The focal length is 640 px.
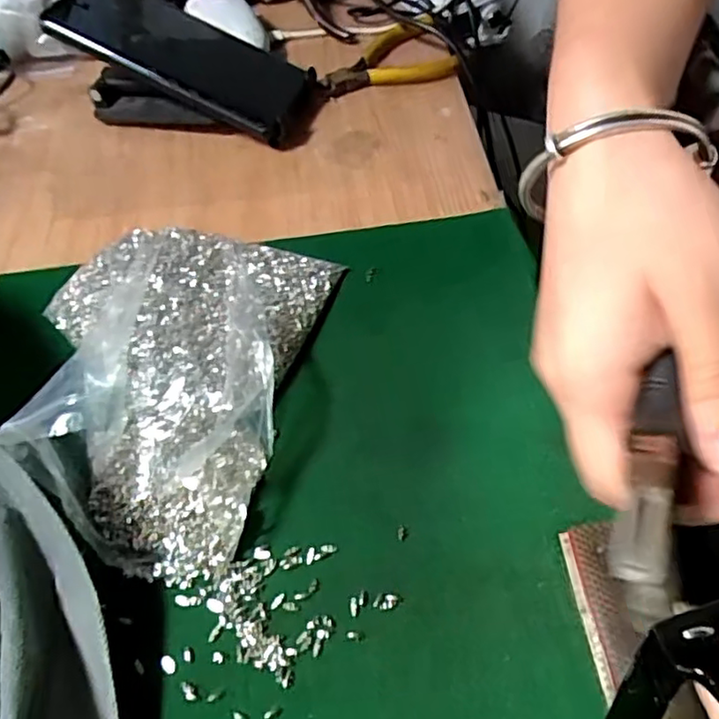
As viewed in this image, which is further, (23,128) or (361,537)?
(23,128)

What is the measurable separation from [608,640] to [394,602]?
82 mm

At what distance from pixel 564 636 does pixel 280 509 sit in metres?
0.127

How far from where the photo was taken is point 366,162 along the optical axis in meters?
0.424

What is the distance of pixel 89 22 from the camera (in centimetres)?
42.2

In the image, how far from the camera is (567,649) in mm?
241

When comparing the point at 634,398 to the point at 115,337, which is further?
the point at 115,337

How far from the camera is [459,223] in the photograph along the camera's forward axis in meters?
0.381

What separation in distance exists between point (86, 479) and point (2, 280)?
0.169m

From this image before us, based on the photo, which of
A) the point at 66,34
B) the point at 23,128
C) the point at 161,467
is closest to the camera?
the point at 161,467

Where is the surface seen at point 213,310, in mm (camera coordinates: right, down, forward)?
(-73, -24, 325)

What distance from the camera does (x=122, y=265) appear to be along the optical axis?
0.330 m

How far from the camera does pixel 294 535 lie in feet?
0.910

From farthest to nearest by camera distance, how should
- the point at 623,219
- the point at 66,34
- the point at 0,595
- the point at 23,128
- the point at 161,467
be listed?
the point at 23,128
the point at 66,34
the point at 161,467
the point at 0,595
the point at 623,219

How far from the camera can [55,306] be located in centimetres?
34.9

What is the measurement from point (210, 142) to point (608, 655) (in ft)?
1.297

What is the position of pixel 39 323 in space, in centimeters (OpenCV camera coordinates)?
(-17.8, -2.0, 36.2)

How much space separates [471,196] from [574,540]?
8.70 inches

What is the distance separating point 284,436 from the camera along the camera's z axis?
12.04 inches

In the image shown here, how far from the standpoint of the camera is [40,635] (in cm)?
23.3

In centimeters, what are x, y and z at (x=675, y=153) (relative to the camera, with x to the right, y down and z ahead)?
(8.7, -5.7, 17.3)
